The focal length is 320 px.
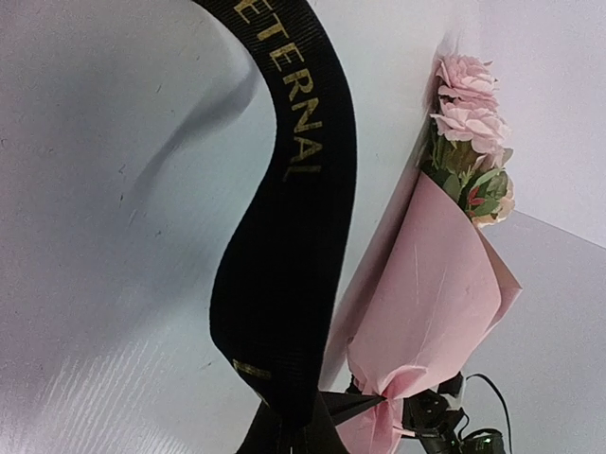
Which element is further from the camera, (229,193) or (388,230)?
(388,230)

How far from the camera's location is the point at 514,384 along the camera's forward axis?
625mm

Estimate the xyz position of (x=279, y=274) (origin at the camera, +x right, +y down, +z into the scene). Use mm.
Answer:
(-3, 12, 74)

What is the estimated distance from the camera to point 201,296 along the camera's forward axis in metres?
0.115

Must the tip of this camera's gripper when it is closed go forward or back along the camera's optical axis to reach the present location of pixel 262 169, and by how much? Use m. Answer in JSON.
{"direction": "forward", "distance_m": 0.025}

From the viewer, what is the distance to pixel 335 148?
7.6cm

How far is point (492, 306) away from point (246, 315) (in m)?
0.218

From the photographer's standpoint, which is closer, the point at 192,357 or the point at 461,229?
the point at 192,357

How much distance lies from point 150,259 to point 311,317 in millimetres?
53

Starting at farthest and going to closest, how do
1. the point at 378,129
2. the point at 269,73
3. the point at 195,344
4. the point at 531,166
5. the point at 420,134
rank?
the point at 531,166, the point at 420,134, the point at 378,129, the point at 195,344, the point at 269,73

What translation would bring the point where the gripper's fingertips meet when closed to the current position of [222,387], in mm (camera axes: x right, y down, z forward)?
(-37, 34, 54)

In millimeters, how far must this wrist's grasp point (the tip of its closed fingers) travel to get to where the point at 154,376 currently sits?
57

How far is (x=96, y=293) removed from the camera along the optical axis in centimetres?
7.8

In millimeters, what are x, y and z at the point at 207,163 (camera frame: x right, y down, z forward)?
(-27, -18, 97)

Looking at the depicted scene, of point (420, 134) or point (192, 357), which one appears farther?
point (420, 134)

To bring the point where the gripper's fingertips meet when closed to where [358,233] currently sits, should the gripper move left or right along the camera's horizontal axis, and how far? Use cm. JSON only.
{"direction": "right", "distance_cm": 4.2}

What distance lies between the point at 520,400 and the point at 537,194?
1.796ft

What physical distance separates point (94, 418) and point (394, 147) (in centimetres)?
23.1

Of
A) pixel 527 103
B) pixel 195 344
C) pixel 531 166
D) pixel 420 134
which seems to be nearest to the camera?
pixel 195 344

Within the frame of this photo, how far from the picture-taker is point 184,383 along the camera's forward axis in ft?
0.401

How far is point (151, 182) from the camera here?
83 millimetres

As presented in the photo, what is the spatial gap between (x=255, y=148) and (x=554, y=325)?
92.7cm

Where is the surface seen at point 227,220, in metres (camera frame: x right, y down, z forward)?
(-0.024, 0.000, 0.113)

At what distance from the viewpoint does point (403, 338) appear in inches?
9.35

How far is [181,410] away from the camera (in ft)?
0.414

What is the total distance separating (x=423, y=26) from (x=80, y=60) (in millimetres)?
227

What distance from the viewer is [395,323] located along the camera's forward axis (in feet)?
0.812
